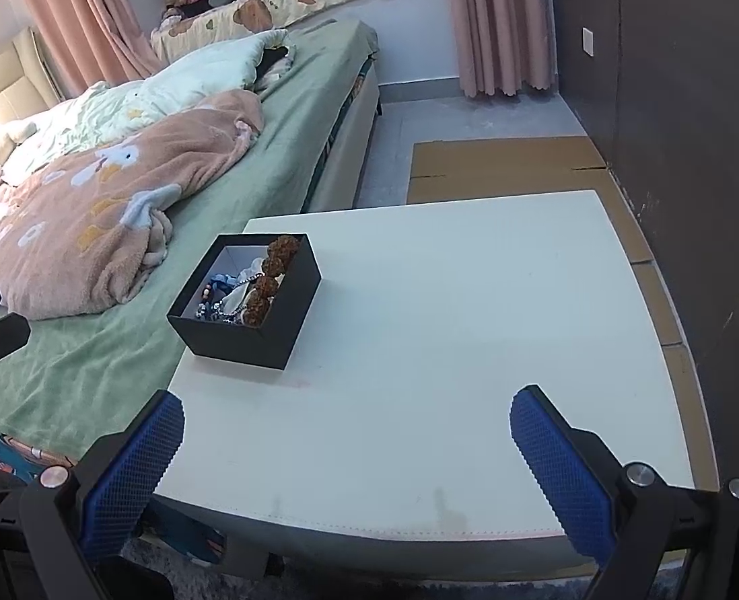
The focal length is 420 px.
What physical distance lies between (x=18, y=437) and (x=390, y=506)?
44.5 cm

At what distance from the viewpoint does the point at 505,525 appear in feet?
0.775

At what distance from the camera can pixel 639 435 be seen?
0.809ft

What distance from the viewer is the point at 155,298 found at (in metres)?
0.471

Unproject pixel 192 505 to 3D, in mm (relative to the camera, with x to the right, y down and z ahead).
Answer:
(-140, 169, 284)

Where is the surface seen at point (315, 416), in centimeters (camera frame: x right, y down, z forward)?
(-4.3, 9.5, 32.7)

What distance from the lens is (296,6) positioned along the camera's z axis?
1.498 meters

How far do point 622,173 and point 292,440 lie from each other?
1.226 meters

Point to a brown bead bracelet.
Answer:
(269, 281)

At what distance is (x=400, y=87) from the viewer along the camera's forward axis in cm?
176.3

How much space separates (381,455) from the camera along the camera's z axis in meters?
0.294

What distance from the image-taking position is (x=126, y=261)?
1.565 ft

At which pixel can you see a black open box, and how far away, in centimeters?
(278, 321), 34.9 centimeters

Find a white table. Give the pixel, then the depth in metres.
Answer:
[447,348], 0.346 metres

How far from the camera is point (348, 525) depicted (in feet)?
0.849

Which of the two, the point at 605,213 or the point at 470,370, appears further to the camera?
the point at 605,213

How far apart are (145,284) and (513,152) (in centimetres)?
127.8

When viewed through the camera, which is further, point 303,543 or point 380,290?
point 380,290

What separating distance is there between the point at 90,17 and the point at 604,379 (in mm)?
2519
